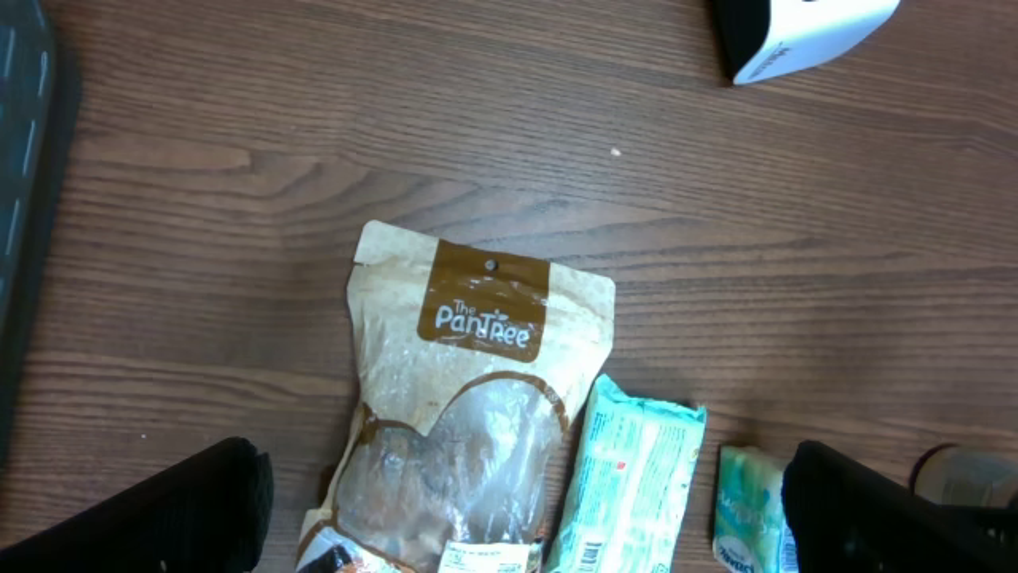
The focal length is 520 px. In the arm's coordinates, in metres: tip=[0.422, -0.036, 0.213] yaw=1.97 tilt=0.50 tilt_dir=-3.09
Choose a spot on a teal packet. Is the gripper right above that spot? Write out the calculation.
Teal packet: at (641, 440)
Going straight down, the gripper lands at: (444, 353)
Gap right in the picture ≈ 0.117 m
Gap up in the picture ≈ -0.053 m
Picture right, in the arm's axes = (cos(yaw), sin(yaw)) = (cos(1.97), sin(1.97)) = (-0.389, 0.921)
Picture up, in the arm's axes = (-sin(yaw), cos(yaw)) = (-0.921, -0.389)
Move = gap right × picture right + gap up × picture up = 0.117 × (-0.389, 0.921) + (-0.053) × (-0.921, -0.389) = (0.003, 0.128) m
New position = tip + move = (0.422, -0.036) + (0.003, 0.128) = (0.425, 0.092) m
Distance to move = √(0.003² + 0.128²) = 0.128 m
Lined up (within 0.02 m)? 0.128 ≥ 0.02, so no
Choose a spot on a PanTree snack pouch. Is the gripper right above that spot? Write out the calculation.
PanTree snack pouch: at (485, 325)
Going straight down, the gripper lands at: (444, 353)
Gap right in the picture ≈ 0.023 m
Gap up in the picture ≈ 0.015 m
Picture right, in the arm's axes = (cos(yaw), sin(yaw)) = (cos(1.97), sin(1.97)) = (-0.389, 0.921)
Picture up, in the arm's axes = (-sin(yaw), cos(yaw)) = (-0.921, -0.389)
Move = gap right × picture right + gap up × picture up = 0.023 × (-0.389, 0.921) + 0.015 × (-0.921, -0.389) = (-0.023, 0.015) m
New position = tip + move = (0.422, -0.036) + (-0.023, 0.015) = (0.399, -0.021) m
Distance to move = √((-0.023)² + 0.015²) = 0.027 m
Lined up (within 0.02 m)? 0.027 ≥ 0.02, so no
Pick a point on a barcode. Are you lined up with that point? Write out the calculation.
Barcode: at (592, 548)
Going straight down, the gripper lands at: (444, 353)
Gap right in the picture ≈ 0.089 m
Gap up in the picture ≈ -0.117 m
Picture right, in the arm's axes = (cos(yaw), sin(yaw)) = (cos(1.97), sin(1.97)) = (-0.389, 0.921)
Picture up, in the arm's axes = (-sin(yaw), cos(yaw)) = (-0.921, -0.389)
Move = gap right × picture right + gap up × picture up = 0.089 × (-0.389, 0.921) + (-0.117) × (-0.921, -0.389) = (0.073, 0.127) m
New position = tip + move = (0.422, -0.036) + (0.073, 0.127) = (0.495, 0.091) m
Distance to move = √(0.073² + 0.127²) = 0.146 m
Lined up (within 0.02 m)? 0.146 ≥ 0.02, so no
